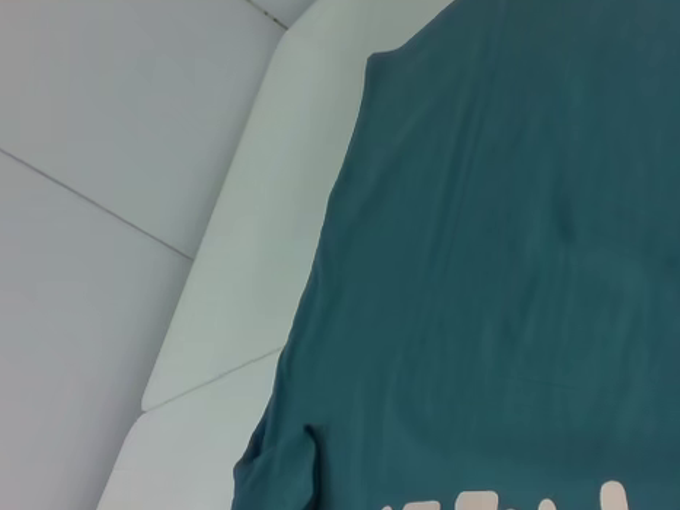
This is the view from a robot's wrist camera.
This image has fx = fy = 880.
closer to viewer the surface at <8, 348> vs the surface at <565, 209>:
surface at <565, 209>
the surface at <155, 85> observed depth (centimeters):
109.8
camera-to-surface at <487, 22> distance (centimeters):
68.2
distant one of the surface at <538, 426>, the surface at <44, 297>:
surface at <44, 297>
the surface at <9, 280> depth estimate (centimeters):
93.4
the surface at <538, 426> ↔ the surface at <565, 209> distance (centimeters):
12.9
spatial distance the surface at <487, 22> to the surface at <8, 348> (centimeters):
58.3
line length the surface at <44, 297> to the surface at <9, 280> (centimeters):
4.1
